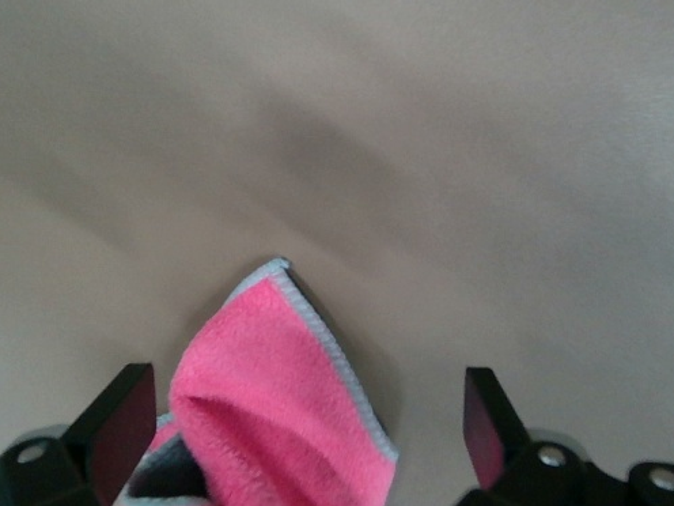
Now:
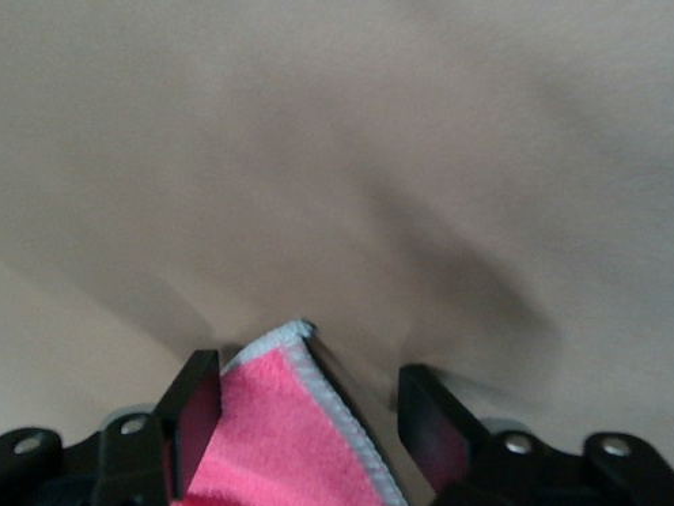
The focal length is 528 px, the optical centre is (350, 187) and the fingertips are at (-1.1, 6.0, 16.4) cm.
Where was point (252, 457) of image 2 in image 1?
[245, 363]
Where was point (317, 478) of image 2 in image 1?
[292, 375]
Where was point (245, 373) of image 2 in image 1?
[243, 297]
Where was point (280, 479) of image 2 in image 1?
[265, 381]
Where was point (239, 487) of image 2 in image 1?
[232, 392]
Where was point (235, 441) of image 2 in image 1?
[234, 351]
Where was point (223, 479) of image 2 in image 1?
[220, 386]
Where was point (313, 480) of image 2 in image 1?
[289, 378]
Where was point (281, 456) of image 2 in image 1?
[267, 360]
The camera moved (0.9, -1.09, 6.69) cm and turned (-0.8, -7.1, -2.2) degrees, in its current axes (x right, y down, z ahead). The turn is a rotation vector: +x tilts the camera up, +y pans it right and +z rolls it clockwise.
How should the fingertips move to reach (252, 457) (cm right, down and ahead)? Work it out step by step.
Same point in image 1: (245, 363)
Lens distortion: small
With the camera's turn undone = (245, 363) rotated by (0.8, 7.1, 2.2) degrees = (306, 349)
Shift in y = 349 - 457 = -108 px
Pixels from centre = 349 - 187 = 162 px
Depth = (focal length * move down - pixels from centre * move ahead) / shift = (528 * (-1.09) - 162 * 6.69) / (-108) = (-575.52 - 1083.78) / (-108) = -1659.3 / (-108) = 15.4 cm
Right of the camera = (x - centre x) * depth / focal length = (252 - 350) * 15.4 / 528 = -2.9 cm
Down from the camera = (y - centre y) * depth / focal length = (457 - 187) * 15.4 / 528 = 7.9 cm
Offset = (right, down, depth) - fingertips = (-2.9, 7.9, 15.4) - (-1.1, 6.0, 16.4) = (-1.8, 1.9, -1.0) cm
Between the fingers? no
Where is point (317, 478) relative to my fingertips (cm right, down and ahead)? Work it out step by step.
Same point in image 1: (292, 375)
Lens distortion: small
With the camera's turn undone = (292, 375) rotated by (0.8, 7.1, 2.2) degrees = (351, 364)
Shift in y = 364 - 478 = -114 px
Pixels from centre = 364 - 187 = 177 px
Depth = (focal length * move down - pixels from centre * move ahead) / shift = (528 * (-1.09) - 177 * 6.69) / (-114) = (-575.52 - 1184.13) / (-114) = -1759.65 / (-114) = 15.4 cm
Right of the camera = (x - centre x) * depth / focal length = (317 - 350) * 15.4 / 528 = -1.0 cm
Down from the camera = (y - centre y) * depth / focal length = (478 - 187) * 15.4 / 528 = 8.5 cm
Offset = (right, down, depth) - fingertips = (-1.0, 8.5, 15.4) - (-1.1, 6.0, 16.4) = (0.1, 2.5, -1.0) cm
Between the fingers? no
